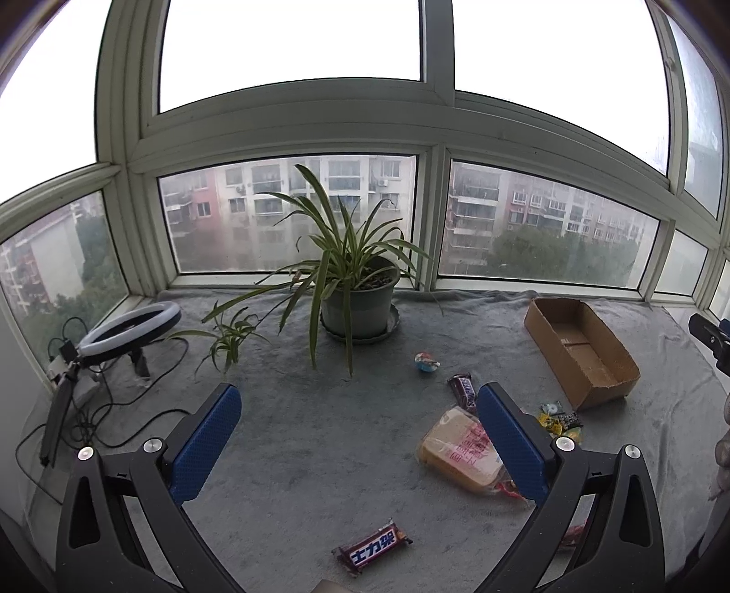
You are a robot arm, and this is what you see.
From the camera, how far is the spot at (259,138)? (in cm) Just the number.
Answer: 44.5
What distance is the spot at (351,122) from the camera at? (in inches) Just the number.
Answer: 16.9
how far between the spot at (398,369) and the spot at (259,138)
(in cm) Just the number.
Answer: 49.2
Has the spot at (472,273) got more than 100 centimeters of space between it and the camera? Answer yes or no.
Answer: No
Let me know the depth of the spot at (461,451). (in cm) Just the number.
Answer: 27.9
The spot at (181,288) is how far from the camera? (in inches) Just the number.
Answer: 25.7
